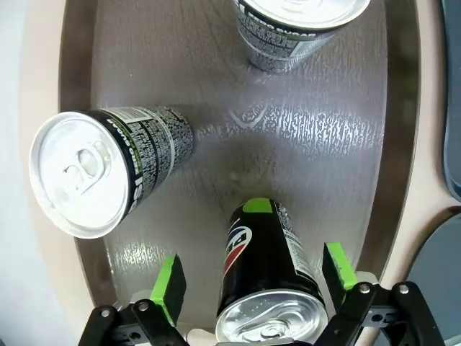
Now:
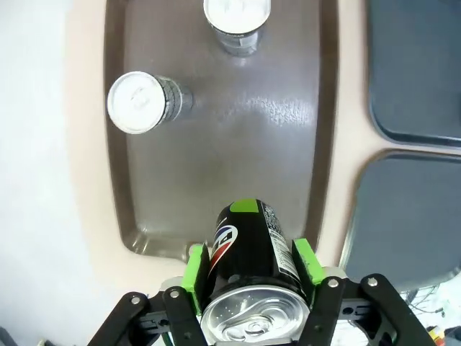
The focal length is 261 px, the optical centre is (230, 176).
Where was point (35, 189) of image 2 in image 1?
[0, 234]
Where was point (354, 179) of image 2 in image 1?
[408, 250]
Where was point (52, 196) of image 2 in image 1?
[19, 246]
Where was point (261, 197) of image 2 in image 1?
hidden
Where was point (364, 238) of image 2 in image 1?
hidden
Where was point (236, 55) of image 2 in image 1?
[267, 71]
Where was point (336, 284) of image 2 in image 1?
on the gripper
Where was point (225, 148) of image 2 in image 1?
hidden
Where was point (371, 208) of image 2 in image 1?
[420, 281]
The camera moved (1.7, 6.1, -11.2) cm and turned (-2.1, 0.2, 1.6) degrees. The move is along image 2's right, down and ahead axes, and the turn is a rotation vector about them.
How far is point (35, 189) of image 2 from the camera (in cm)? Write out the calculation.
In image 1: (0, 234)
Lens distortion: too large to triangulate
Estimated depth ≈ 38.3 cm
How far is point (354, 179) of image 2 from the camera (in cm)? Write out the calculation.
In image 1: (408, 250)
Lens distortion: too large to triangulate
Estimated depth ≈ 33.8 cm
